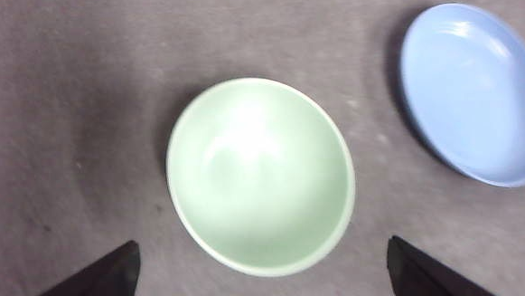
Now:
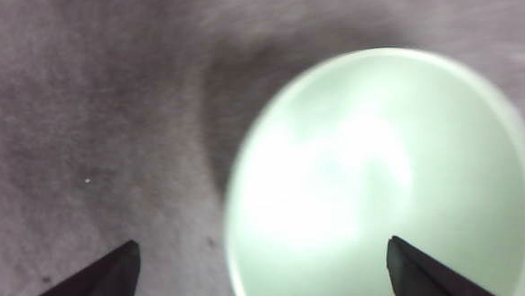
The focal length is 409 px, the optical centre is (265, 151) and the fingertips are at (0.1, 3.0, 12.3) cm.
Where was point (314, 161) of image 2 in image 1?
[221, 153]
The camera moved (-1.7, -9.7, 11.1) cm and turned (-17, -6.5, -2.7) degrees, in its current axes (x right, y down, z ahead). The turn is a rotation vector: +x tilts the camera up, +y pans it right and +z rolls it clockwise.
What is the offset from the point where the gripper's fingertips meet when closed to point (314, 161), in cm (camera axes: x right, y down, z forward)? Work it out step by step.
Same point in image 1: (221, 153)
Lens distortion: small
Corrected for the turn = (221, 153) rotated by (17, 6.5, 2.7) degrees = (270, 27)
Parallax in y = 27 - 161 = -134 px
Pixels from centre = 27 - 151 = -124 px
Depth = (focal length × move down - pixels from centre × move ahead) / parallax = (409 × (-9.7) - (-124) × 11.1) / (-134) = (-3967.3 - (-1376.4)) / (-134) = -2590.9 / (-134) = 19.3 cm
Right of the camera = (x - centre x) × depth / focal length = (314 - 265) × 19.3 / 409 = 2.3 cm
Down from the camera = (y - centre y) × depth / focal length = (161 - 151) × 19.3 / 409 = 0.5 cm
Offset = (right, down, depth) - fingertips = (2.3, 0.5, 19.3) - (0.1, 3.0, 12.3) = (2.2, -2.5, 7.0) cm
Between the fingers? no
